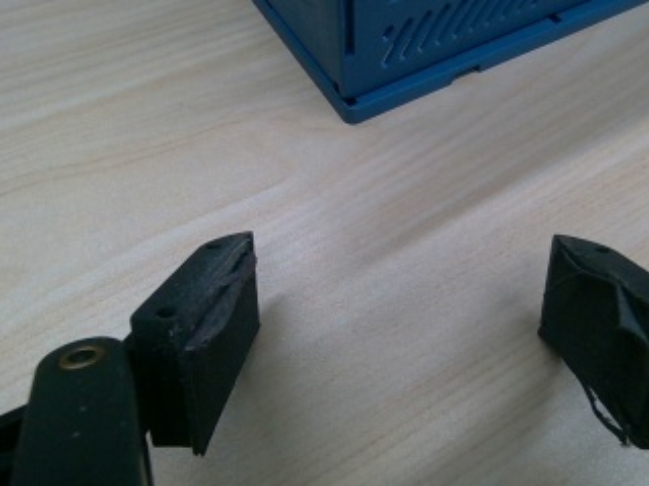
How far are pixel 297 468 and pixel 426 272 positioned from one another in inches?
2.10

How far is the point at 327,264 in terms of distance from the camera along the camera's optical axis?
4.44 inches

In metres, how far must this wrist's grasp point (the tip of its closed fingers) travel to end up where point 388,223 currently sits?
0.014

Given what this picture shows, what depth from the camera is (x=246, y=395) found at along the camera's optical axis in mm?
98

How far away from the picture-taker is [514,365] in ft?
0.315

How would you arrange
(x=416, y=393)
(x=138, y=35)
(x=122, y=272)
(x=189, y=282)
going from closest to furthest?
1. (x=189, y=282)
2. (x=416, y=393)
3. (x=122, y=272)
4. (x=138, y=35)

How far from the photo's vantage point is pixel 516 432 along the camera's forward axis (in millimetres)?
89

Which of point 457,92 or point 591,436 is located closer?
point 591,436

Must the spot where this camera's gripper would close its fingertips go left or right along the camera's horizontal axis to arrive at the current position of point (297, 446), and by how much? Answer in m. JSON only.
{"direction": "left", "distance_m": 0.026}

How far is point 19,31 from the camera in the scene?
0.171 meters

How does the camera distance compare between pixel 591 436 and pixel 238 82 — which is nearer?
pixel 591 436

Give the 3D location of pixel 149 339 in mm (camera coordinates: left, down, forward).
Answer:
(24, 13, 63)

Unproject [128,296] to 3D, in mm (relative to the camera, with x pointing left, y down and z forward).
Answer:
(48, 13, 113)

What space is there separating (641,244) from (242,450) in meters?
0.110

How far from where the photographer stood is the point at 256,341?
0.104 m

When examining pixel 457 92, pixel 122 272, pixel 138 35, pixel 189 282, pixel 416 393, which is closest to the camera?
pixel 189 282

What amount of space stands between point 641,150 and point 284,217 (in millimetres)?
108

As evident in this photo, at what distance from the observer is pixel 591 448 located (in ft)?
0.282

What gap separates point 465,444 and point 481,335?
0.080 feet

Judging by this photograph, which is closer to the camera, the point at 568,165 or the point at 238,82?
the point at 568,165

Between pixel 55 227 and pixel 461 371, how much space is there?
112 millimetres

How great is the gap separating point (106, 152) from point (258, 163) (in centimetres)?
4.6

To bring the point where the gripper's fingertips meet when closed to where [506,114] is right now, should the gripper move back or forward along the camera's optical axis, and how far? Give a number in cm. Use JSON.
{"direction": "forward", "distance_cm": 2.2}

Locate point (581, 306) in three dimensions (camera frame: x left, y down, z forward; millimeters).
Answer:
(-46, 12, 75)

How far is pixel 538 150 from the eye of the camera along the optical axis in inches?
4.95

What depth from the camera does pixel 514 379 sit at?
3.72 inches

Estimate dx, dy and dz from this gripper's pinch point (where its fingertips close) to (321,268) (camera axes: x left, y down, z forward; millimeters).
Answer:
(21, -1, 0)
